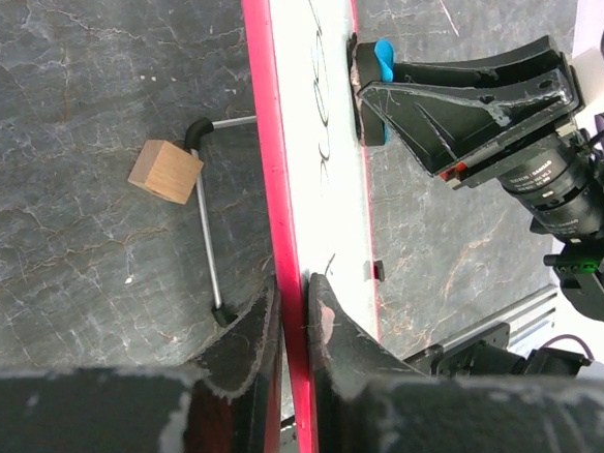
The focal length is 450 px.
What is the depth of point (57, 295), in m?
0.267
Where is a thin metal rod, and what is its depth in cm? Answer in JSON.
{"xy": [212, 270], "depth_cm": 33.3}
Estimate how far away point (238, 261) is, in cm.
34.9
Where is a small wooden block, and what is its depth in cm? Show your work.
Location: (163, 174)
Opposite edges: (139, 157), (195, 184)
Apparent span = √((195 - 139)² + (184 - 157)²) = 62 px
True span ≈ 3.8 cm
Depth = focal length × true span / apparent span = 450 × 3.8 / 62 = 27.6 cm
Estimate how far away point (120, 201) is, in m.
0.284
